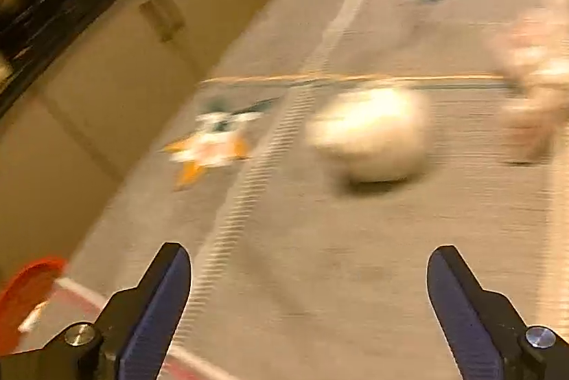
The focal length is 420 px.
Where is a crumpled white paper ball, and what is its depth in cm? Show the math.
Location: (370, 134)
Edge pixels: (366, 87), (373, 184)
Apparent size = √((373 − 366)² + (184 − 87)²) = 97 px
Physical size ≈ 5.6 cm
Distance = focal length × physical size ÷ apparent size = 420 × 5.6 ÷ 97 = 24.2 cm
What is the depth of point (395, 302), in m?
0.194
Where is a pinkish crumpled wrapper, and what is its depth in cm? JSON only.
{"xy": [535, 91], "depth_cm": 21.3}
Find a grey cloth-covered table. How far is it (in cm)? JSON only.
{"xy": [357, 284], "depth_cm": 21.0}
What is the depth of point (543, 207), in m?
0.194
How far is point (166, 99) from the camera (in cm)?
109.6
